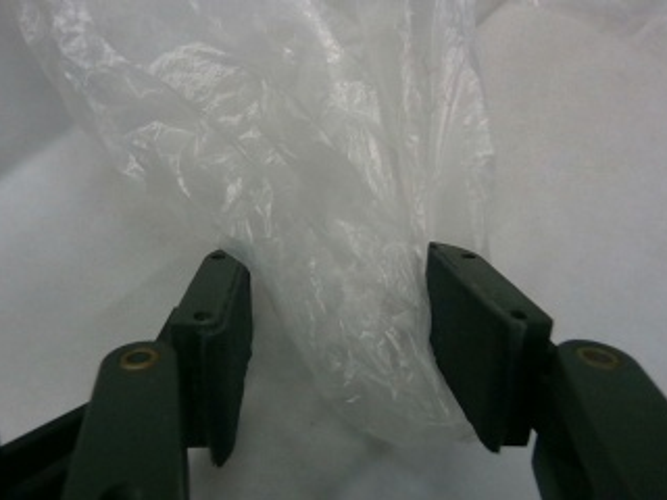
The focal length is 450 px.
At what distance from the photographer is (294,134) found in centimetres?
10.2

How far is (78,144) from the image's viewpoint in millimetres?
116

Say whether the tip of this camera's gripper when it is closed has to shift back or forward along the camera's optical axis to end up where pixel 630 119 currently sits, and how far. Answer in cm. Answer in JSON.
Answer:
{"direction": "forward", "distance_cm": 2.0}

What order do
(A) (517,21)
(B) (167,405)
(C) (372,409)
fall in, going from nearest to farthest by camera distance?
(B) (167,405), (C) (372,409), (A) (517,21)

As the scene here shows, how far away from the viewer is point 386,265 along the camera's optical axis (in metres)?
0.098

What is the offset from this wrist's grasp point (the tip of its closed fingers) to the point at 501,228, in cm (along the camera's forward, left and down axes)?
(0.3, -4.1, -1.3)

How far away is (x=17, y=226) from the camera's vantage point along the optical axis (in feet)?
0.358

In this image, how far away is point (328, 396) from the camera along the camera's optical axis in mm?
91

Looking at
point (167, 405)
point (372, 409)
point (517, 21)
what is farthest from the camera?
point (517, 21)

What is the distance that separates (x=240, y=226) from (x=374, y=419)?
48 mm

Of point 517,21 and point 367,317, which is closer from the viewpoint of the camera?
point 367,317

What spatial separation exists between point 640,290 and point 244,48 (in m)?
0.116

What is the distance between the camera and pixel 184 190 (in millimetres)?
97

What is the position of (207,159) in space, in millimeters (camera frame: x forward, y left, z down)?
(98, 28, -20)

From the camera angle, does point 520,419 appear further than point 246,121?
No

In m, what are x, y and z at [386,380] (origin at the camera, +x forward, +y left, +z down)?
(0.091, -0.010, 0.026)

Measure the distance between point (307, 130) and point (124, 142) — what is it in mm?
41

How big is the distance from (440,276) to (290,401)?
4.0 centimetres

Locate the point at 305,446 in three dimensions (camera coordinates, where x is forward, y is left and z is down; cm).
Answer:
(10.2, 0.7, 4.5)

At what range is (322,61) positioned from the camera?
10.8 cm

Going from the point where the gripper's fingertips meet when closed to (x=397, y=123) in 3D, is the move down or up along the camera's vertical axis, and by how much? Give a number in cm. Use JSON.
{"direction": "up", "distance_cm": 3.7}

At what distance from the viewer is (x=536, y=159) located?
0.127 metres

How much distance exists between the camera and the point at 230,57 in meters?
0.106

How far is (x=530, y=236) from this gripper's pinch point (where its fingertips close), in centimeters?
5.1

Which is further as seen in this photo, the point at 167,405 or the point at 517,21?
the point at 517,21
